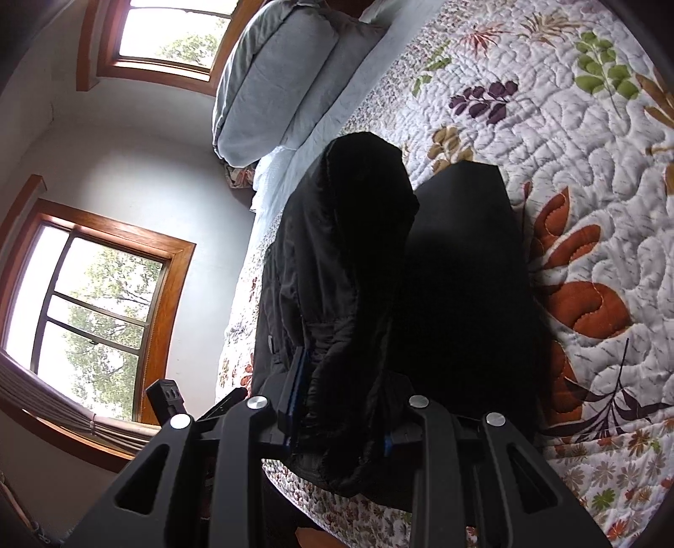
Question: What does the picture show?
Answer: A gripper reaches toward black fabric on a bed with a patterned cover, with grey pillows and wood-framed windows beyond.

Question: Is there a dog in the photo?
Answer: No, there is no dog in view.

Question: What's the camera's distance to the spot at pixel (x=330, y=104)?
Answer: About 70.6 centimeters

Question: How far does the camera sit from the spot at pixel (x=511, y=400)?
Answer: About 9.6 centimeters

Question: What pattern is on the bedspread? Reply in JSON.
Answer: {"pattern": "multicoloured leaves and flowers on white"}

